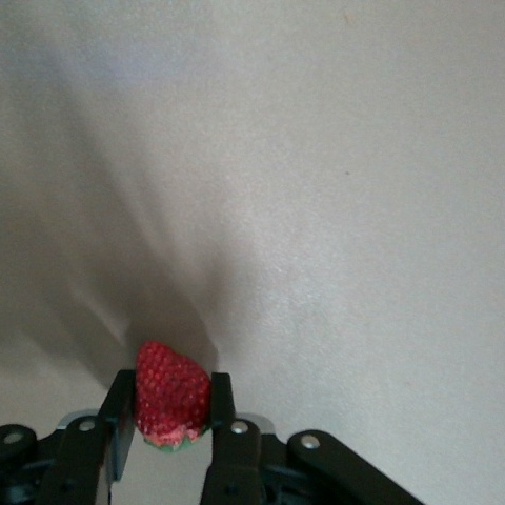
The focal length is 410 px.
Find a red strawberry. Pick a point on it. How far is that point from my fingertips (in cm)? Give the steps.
Where the fingertips would meet: at (173, 411), depth ≈ 16.4 cm
Red strawberry: at (170, 383), depth ≈ 14.1 cm
Forward = object depth - fingertip depth = 14.1 - 16.4 = -2.3 cm
Right of the fingertips ≈ 0.1 cm
Down from the fingertips ≈ -1.8 cm
Total distance = √(forward² + right² + down²) = √((-2.3)² + 0.1² + (-1.8)²) = 2.9 cm
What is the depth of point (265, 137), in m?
0.135
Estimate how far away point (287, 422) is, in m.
0.172
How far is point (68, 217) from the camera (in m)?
0.139
